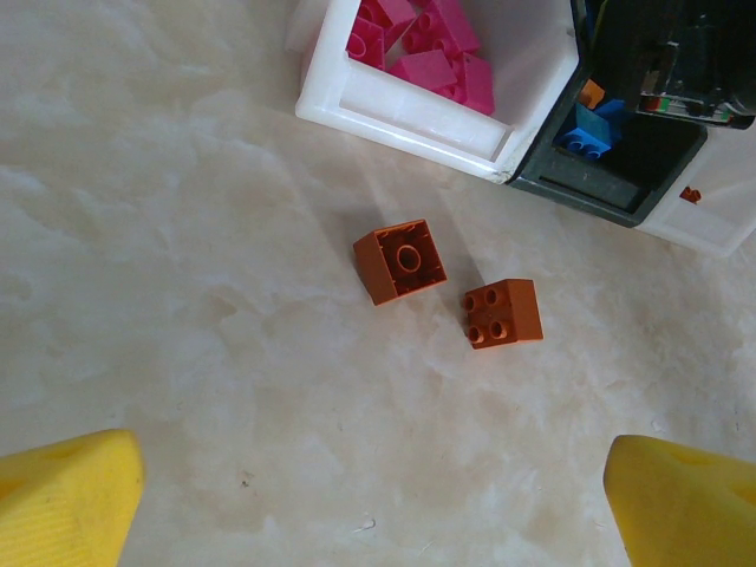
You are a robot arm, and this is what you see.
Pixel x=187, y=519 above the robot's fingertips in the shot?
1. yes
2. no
2.
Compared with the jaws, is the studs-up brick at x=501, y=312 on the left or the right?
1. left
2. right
2.
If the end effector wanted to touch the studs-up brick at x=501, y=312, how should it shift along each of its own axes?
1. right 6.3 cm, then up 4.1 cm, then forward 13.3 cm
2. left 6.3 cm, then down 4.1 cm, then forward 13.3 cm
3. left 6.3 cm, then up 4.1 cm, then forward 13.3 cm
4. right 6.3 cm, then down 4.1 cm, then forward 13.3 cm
4.
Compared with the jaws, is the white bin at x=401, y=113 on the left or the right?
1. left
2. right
2.
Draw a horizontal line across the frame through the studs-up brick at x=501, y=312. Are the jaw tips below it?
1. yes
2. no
1.
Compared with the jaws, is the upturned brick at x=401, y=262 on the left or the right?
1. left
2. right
2.
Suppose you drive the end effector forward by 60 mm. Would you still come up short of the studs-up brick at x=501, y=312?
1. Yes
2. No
1.
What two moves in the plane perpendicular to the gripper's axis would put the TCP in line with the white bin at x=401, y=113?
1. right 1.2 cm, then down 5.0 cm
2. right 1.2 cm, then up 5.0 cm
2.
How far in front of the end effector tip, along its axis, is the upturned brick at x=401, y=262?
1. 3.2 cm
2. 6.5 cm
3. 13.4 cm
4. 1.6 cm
3.
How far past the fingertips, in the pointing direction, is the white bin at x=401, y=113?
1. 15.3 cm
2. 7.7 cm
1.
